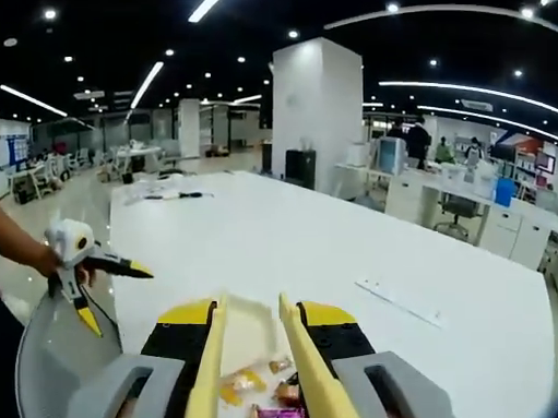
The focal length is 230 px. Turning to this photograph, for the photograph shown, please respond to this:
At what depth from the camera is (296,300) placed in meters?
0.526

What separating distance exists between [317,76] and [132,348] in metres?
3.248

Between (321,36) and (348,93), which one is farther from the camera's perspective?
(348,93)

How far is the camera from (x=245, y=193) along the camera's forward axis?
1400 millimetres

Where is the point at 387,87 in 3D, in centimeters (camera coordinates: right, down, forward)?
(282.5, -302.6, 483.7)

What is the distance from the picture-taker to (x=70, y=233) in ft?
0.794

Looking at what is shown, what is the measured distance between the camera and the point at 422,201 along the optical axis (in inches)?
84.35

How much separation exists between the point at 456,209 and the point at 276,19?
3.542 meters

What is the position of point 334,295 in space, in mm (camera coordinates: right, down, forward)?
(144, 219, 548)

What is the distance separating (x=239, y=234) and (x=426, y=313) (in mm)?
688

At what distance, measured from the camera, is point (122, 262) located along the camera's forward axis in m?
0.339

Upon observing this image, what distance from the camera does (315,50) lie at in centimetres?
261.1

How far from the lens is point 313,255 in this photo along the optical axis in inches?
28.98

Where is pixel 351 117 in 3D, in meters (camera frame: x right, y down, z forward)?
(1.102, -1.356, 3.156)

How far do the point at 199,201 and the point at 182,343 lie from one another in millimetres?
1221

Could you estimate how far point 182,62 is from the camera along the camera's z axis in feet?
11.851

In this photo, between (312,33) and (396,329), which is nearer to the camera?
(396,329)

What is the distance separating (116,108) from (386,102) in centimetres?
770.5

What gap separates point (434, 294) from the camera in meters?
0.515

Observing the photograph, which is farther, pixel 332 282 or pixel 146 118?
pixel 146 118

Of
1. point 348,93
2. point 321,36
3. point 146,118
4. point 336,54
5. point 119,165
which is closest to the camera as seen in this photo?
point 321,36

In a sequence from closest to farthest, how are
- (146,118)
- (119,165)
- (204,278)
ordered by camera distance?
(204,278) → (119,165) → (146,118)

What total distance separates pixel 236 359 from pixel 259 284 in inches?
9.69
